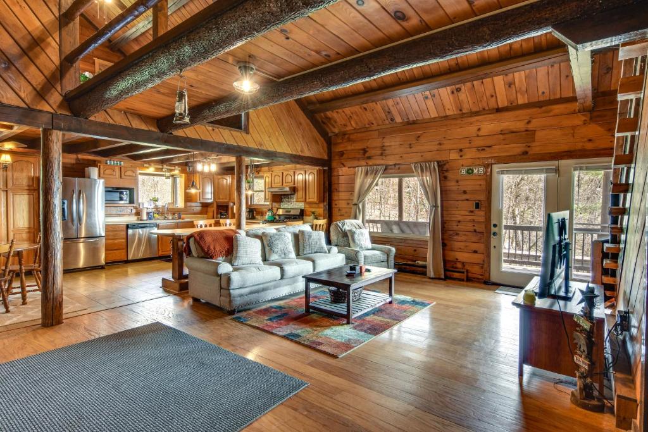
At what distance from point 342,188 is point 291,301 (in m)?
3.51

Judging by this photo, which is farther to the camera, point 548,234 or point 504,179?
point 504,179

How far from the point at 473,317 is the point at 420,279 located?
1991 mm

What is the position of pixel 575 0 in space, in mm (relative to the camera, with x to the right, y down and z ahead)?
(1572, -1344, 2119)

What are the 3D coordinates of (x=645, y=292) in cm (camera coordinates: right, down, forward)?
(132, 31, 139)

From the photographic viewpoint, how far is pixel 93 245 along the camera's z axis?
656 cm

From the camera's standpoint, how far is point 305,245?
5449mm

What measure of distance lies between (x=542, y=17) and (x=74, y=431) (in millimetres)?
3922

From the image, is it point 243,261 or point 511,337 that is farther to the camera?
point 243,261

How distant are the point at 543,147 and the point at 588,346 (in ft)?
12.3

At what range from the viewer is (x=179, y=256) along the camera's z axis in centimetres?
519

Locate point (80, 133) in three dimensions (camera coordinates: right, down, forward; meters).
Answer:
(-2.80, -0.95, 3.90)

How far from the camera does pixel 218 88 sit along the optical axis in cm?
437

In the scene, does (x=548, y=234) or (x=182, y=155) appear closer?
(x=548, y=234)

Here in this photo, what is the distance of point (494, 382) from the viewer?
2570 mm

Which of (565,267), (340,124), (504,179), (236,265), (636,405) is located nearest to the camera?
(636,405)

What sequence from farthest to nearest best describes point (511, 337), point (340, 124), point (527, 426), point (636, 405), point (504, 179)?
1. point (340, 124)
2. point (504, 179)
3. point (511, 337)
4. point (527, 426)
5. point (636, 405)

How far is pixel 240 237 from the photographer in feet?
15.0

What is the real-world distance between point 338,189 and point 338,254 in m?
2.27

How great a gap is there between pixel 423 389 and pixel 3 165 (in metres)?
7.37

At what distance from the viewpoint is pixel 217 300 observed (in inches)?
164

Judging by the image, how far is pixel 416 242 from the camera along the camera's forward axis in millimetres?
6438

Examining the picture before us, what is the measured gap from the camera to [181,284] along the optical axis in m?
5.08
